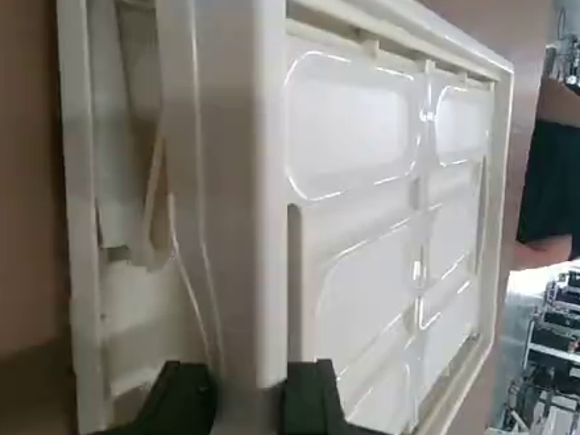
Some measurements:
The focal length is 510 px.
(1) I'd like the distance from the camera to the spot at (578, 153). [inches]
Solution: 49.7 inches
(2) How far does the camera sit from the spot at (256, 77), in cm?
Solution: 11.4 centimeters
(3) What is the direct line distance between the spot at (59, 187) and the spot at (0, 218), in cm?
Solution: 2.4 centimeters
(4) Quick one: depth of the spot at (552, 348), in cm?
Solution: 615.9 centimeters
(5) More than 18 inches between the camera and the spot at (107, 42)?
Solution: no
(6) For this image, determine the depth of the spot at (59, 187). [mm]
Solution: 191 millimeters
